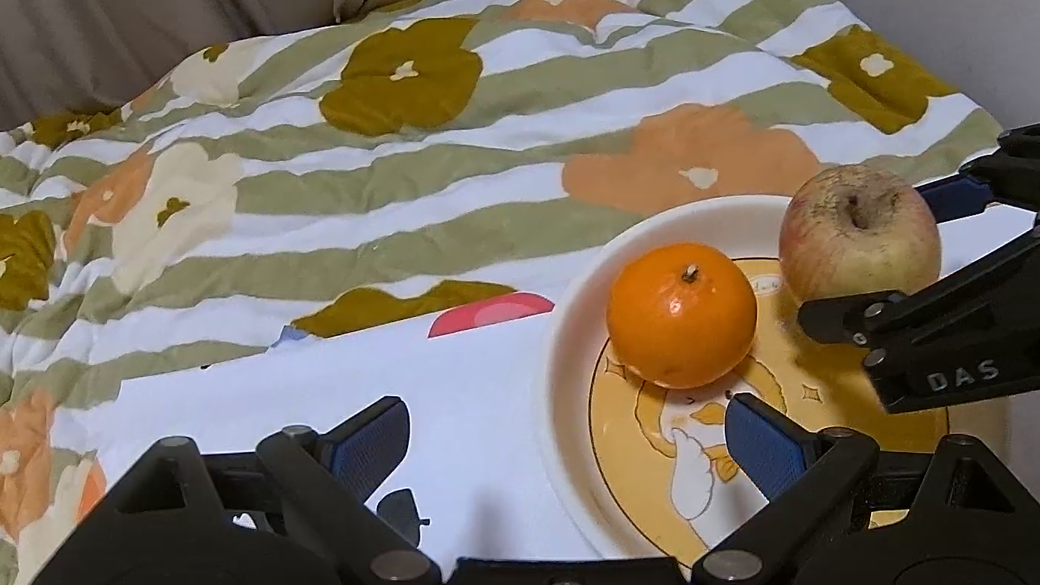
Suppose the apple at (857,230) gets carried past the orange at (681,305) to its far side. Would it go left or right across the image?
Left

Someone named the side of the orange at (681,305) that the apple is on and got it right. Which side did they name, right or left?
Right

